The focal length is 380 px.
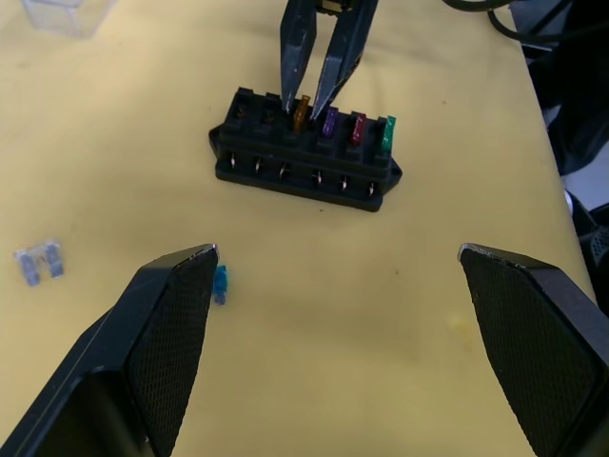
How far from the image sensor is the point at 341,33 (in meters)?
0.184

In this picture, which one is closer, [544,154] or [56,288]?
[56,288]

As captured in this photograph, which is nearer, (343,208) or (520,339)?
(520,339)

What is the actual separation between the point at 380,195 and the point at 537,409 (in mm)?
152

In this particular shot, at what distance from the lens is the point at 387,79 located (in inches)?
11.17

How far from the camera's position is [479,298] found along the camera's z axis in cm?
9.4

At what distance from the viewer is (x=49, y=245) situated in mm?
189

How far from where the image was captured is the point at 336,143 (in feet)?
0.669

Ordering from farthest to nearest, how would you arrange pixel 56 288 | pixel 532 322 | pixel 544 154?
pixel 544 154 → pixel 56 288 → pixel 532 322

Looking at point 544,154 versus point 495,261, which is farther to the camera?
point 544,154

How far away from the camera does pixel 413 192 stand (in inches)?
9.04

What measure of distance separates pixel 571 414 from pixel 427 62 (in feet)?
0.975

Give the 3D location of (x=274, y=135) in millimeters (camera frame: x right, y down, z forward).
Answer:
(-16, -50, 202)

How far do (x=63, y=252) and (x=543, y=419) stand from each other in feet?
0.685

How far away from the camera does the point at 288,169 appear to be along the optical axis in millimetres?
209

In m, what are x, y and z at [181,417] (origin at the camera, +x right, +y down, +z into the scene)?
(-0.025, 0.038, 0.075)

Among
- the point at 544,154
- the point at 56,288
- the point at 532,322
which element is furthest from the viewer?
the point at 544,154

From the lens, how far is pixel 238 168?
0.697 feet

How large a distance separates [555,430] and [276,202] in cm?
17.6

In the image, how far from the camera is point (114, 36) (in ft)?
0.914

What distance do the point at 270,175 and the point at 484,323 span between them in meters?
0.147

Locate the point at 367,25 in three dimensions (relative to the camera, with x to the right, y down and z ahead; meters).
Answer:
(0.032, -0.102, 0.186)
